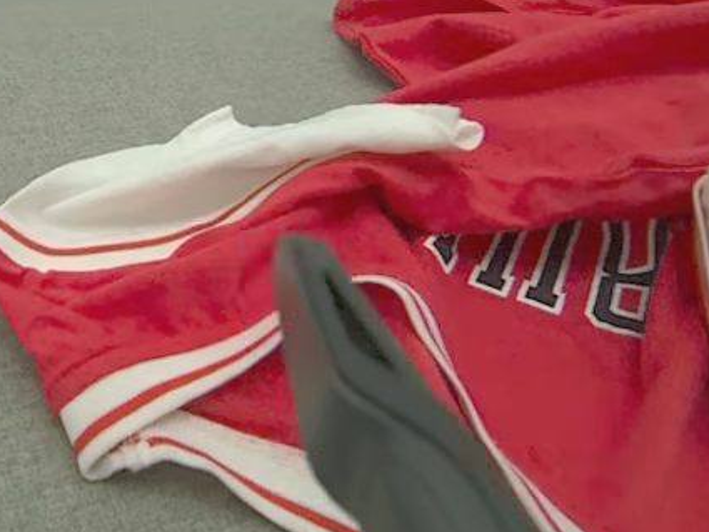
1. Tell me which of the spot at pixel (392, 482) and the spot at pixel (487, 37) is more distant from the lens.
spot at pixel (487, 37)
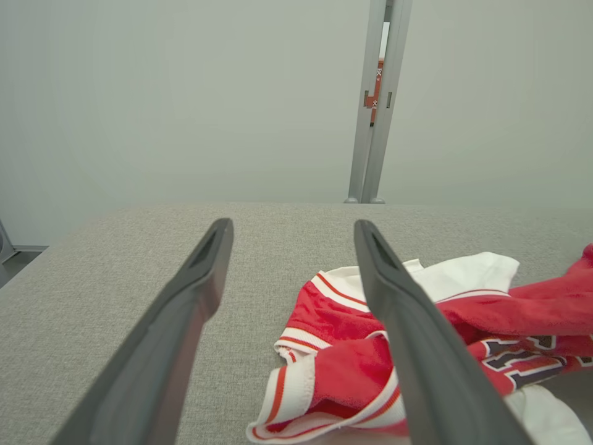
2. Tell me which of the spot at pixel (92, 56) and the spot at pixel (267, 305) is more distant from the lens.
spot at pixel (92, 56)
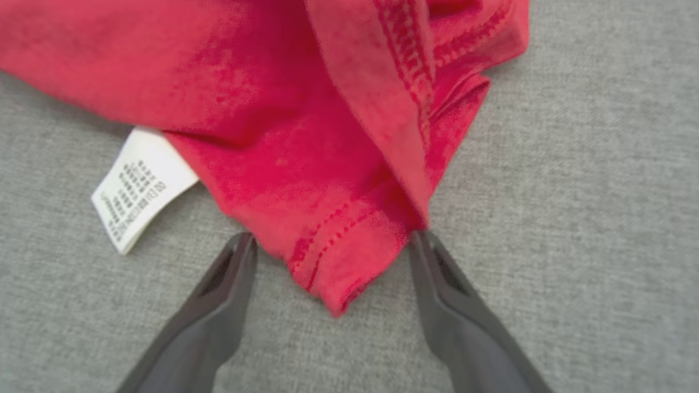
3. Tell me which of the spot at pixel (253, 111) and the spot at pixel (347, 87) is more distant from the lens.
spot at pixel (253, 111)
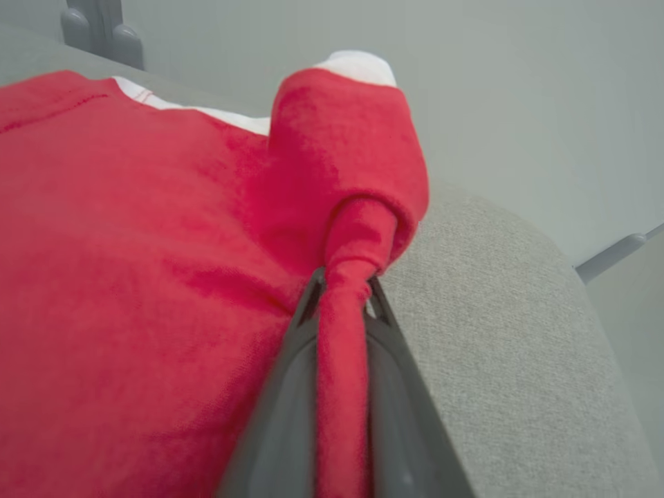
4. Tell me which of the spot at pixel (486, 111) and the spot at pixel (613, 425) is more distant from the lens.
spot at pixel (486, 111)
